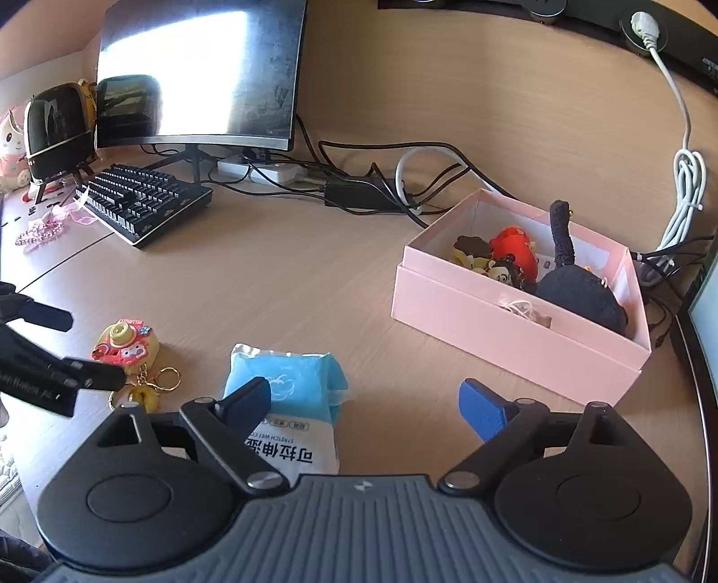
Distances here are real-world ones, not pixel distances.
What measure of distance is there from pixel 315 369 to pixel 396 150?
0.39 m

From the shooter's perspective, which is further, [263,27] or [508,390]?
[263,27]

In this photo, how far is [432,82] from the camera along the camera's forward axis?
37.8cm

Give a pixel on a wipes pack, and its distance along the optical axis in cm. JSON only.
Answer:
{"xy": [287, 395], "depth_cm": 15.9}

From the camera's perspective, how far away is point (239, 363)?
186 millimetres

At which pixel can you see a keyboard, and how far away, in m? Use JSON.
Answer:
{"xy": [144, 202], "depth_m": 0.387}

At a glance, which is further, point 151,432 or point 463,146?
point 463,146

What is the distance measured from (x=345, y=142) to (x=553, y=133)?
0.32 m

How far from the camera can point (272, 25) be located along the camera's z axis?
313 mm

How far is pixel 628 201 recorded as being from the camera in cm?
31.3

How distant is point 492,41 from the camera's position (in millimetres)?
307

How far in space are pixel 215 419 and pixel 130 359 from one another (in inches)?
6.98

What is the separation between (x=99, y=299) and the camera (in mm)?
282

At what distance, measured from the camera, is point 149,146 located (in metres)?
0.61

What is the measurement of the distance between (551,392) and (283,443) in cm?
19.6

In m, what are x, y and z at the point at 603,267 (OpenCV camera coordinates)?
(0.280, -0.042, 0.316)

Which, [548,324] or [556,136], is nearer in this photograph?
[548,324]

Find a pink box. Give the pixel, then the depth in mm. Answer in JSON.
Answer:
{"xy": [516, 332], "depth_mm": 215}

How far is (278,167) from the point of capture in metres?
0.52

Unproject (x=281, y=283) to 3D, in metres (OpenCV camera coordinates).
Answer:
(-0.078, -0.019, 0.313)
